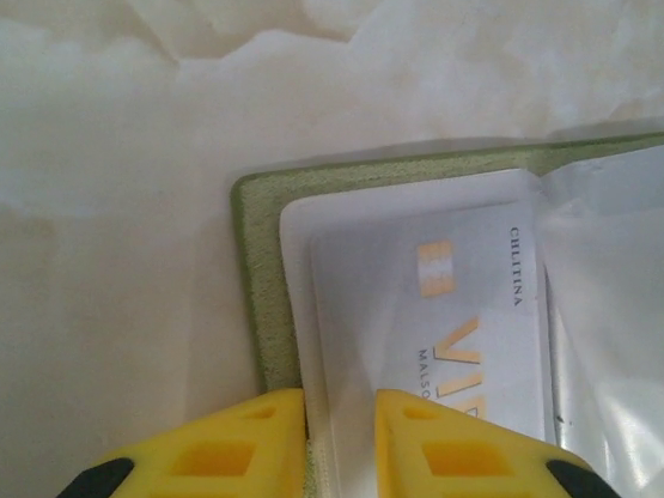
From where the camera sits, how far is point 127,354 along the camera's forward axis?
82 millimetres

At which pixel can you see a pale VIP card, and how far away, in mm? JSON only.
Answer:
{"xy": [439, 308], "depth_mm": 103}

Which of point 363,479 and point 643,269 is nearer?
point 363,479

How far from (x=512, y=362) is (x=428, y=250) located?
0.04 m

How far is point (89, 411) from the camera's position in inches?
3.14

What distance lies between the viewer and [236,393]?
0.298 ft

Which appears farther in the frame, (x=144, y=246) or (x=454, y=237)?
(x=454, y=237)

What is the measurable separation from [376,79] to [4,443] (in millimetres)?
93

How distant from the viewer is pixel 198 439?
0.07 m

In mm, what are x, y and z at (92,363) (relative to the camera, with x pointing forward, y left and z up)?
(79, 40, -19)

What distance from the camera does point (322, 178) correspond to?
0.09 metres

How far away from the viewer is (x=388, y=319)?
0.10 meters

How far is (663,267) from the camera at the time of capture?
0.14m

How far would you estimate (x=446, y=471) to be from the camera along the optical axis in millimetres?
73

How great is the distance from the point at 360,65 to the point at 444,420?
0.07 meters

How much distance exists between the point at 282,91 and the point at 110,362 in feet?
0.19

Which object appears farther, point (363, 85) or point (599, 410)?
point (599, 410)

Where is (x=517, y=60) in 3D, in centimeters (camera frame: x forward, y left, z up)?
(11.4, -4.6, 4.6)
